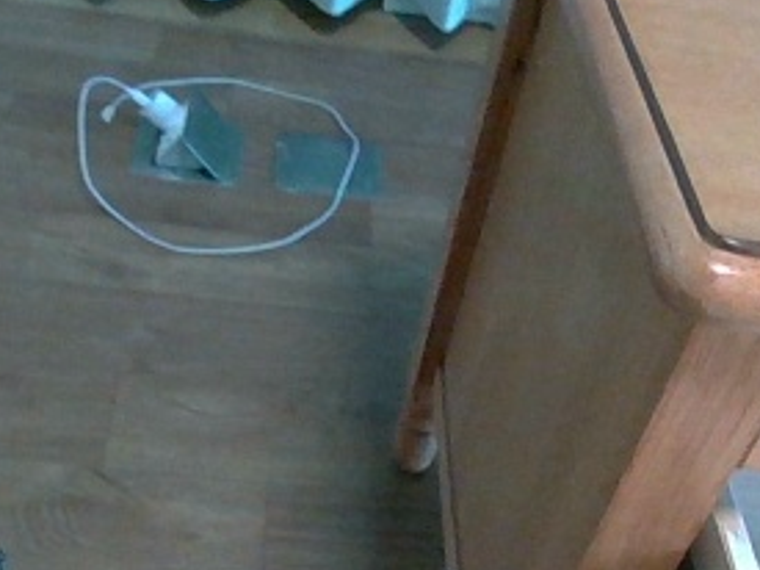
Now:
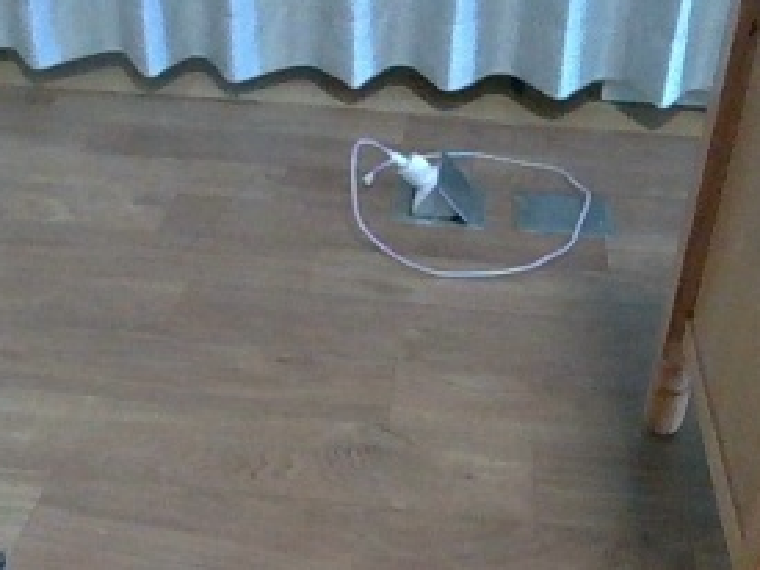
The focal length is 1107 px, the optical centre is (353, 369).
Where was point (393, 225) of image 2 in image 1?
[132, 180]
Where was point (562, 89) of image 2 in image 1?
[337, 4]
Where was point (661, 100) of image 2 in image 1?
[445, 24]
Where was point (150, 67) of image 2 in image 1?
out of view
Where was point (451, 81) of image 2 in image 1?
out of view
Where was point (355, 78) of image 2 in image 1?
out of view
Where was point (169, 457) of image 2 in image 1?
out of view
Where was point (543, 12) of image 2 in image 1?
out of view
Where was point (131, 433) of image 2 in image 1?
out of view
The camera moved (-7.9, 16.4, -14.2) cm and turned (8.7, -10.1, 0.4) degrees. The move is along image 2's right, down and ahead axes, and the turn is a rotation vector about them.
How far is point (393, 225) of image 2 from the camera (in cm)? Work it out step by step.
In image 1: (132, 180)
Lens distortion: small
Without the rotation = (132, 180) rotated by (-8.7, 10.1, -0.4) degrees = (331, 353)
Parallax in y = 353 − 225 = 128 px
Pixels from centre = 353 − 369 = -16 px
Depth = (focal length × move down − pixels from centre × move ahead) ÷ parallax = (1107 × 16.4 − (-16) × (-14.2)) ÷ 128 = (18154.8 − 227.2) ÷ 128 = 17927.6 ÷ 128 = 140.1 cm
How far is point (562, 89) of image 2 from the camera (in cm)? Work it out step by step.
In image 1: (337, 4)
Lens distortion: small
Without the rotation = (337, 4) rotated by (-8.7, 10.1, -0.4) degrees = (529, 179)
Parallax in y = 179 − 89 = 90 px
Pixels from centre = 179 − 369 = -190 px
Depth = (focal length × move down − pixels from centre × move ahead) ÷ parallax = (1107 × 16.4 − (-190) × (-14.2)) ÷ 90 = (18154.8 − 2698) ÷ 90 = 15456.8 ÷ 90 = 171.7 cm
